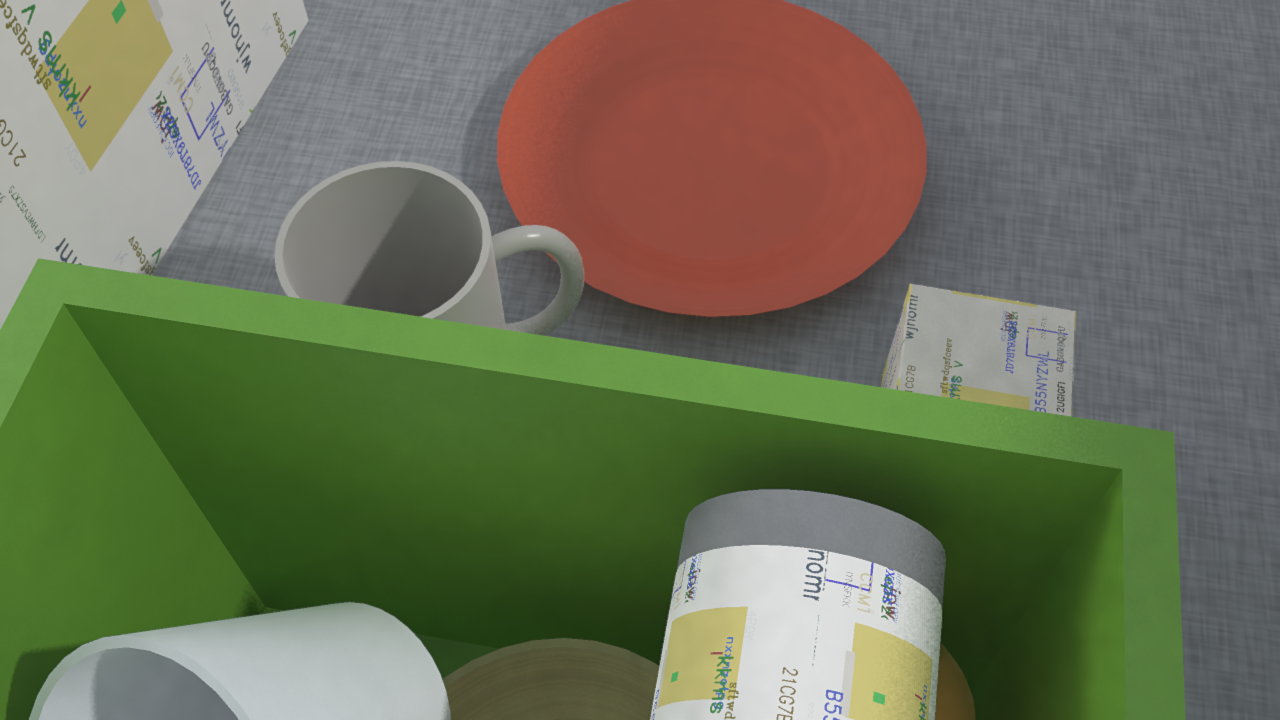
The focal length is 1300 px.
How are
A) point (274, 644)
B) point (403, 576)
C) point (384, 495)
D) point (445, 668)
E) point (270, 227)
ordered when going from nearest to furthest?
point (274, 644), point (384, 495), point (403, 576), point (445, 668), point (270, 227)

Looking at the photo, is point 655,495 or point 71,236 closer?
point 655,495

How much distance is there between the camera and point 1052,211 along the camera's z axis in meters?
0.639

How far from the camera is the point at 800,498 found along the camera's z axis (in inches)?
12.61

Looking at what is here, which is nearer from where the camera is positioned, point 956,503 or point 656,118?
point 956,503

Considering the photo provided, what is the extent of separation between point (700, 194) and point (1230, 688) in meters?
0.319

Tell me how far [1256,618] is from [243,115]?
1.728ft

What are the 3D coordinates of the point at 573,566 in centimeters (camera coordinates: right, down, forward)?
(-2.2, 6.9, 43.2)

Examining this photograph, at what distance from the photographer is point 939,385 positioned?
0.502 meters

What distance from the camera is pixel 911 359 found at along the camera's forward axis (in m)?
0.508

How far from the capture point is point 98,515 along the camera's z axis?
14.94 inches

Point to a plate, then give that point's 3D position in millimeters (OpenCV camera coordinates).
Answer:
(714, 153), at (37, -104, 654)

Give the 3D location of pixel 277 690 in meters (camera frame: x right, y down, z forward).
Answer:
(-0.088, 0.080, 0.316)

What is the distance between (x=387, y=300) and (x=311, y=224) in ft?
0.253

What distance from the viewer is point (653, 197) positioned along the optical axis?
0.639 metres

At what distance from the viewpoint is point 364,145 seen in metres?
0.662

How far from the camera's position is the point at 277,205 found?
0.642 metres

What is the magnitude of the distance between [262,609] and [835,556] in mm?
296
